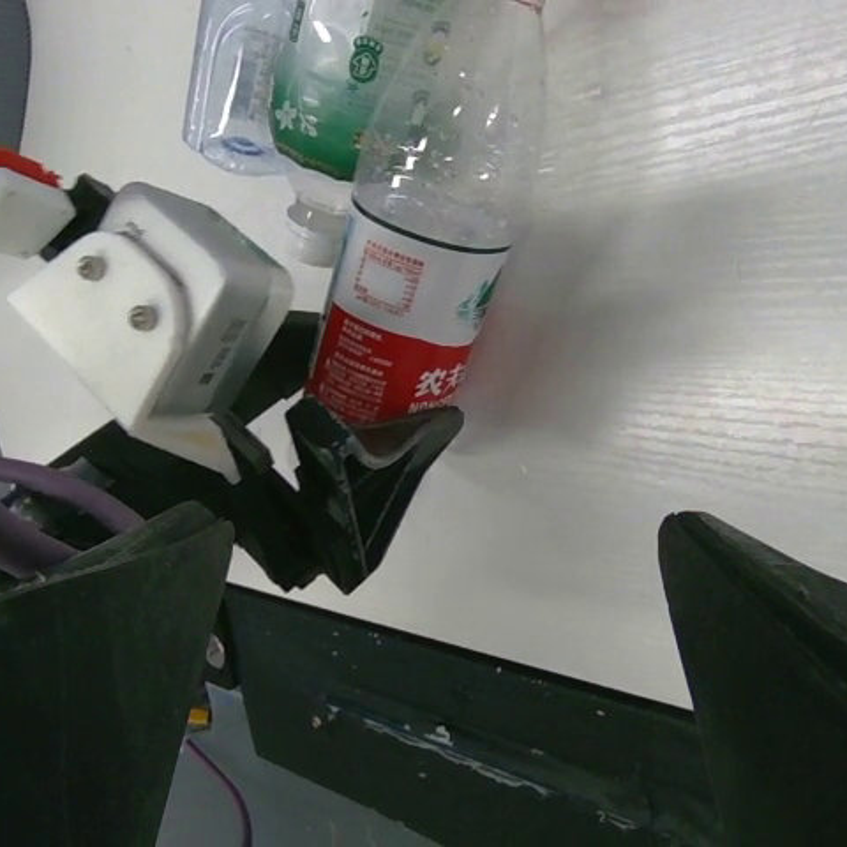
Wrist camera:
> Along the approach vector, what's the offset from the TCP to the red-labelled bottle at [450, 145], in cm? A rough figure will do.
17 cm
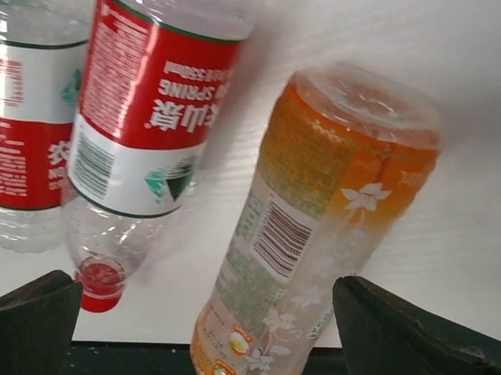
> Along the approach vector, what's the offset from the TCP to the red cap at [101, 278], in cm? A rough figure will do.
6 cm
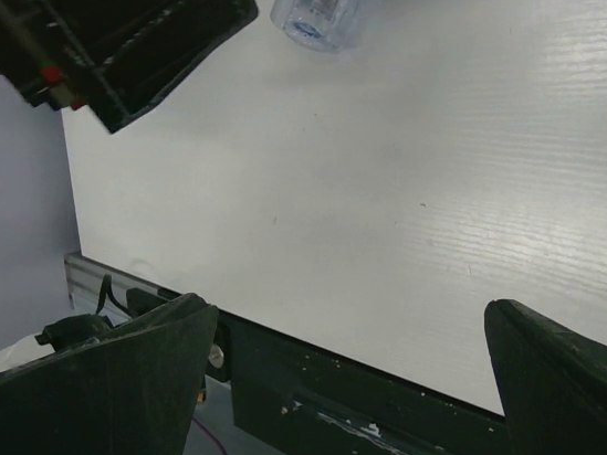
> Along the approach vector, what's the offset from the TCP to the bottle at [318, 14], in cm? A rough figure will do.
25 cm
